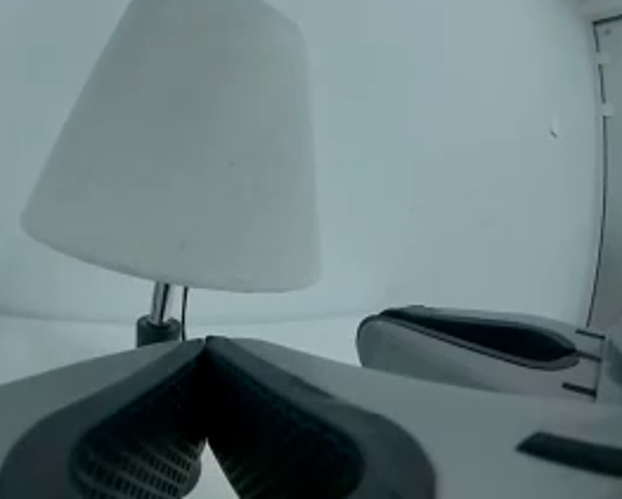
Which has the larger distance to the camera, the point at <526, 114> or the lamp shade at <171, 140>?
The point at <526, 114>

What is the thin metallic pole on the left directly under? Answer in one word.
Lampshade

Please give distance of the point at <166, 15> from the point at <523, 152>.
138.4 centimetres

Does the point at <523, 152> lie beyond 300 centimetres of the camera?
No

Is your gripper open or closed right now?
My gripper looks closed, with its two fingertips meeting.

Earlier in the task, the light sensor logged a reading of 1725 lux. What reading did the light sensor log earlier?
The light sensor logged 1725 lux.

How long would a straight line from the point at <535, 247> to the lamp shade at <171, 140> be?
158.5 centimetres

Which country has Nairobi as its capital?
Nairobi is the capital of Kenya.

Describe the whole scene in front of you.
A lamp with a large pale shade stands on the left in front of a plain, light wall. The two grey and black fingers of my gripper fill the lower foreground, and a grey object with a dark, elongated recess is on the right. The picture has a dim, bluish tint.

